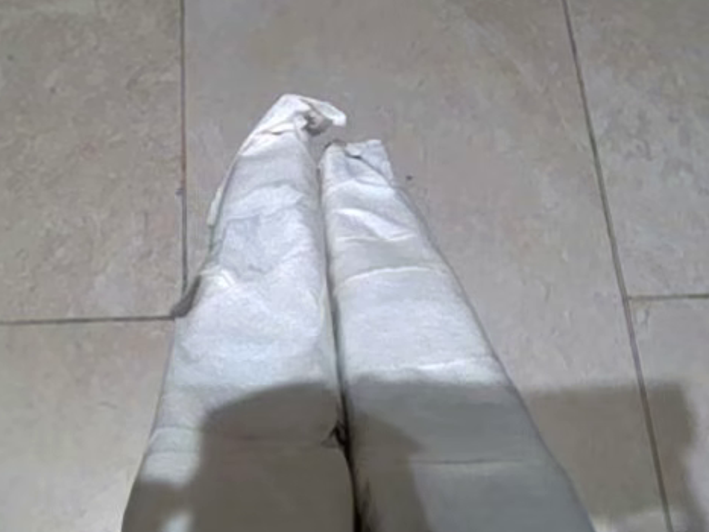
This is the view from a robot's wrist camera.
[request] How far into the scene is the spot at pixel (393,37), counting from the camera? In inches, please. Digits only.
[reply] 33.7
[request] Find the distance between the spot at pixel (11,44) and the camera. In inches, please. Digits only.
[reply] 32.2
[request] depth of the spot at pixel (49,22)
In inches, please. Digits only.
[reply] 32.7
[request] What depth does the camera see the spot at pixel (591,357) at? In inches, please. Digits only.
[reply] 30.2
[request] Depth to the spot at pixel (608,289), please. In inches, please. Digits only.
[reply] 31.1
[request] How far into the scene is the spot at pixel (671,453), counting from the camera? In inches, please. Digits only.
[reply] 29.4
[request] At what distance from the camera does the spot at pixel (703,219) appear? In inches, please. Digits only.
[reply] 32.2
